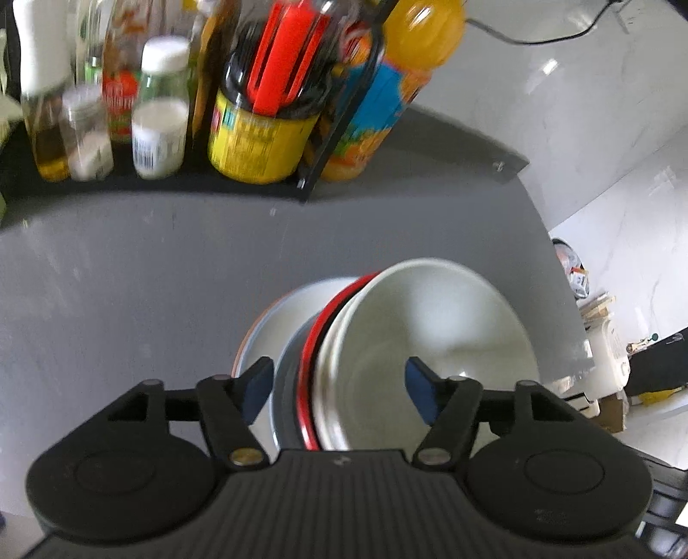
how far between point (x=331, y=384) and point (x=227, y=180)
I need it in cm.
23.4 centimeters
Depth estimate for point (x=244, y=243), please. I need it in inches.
11.6 inches
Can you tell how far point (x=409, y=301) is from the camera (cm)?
19.9 centimeters
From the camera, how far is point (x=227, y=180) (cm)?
28.8 centimeters
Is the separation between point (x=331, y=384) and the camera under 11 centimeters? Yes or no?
no
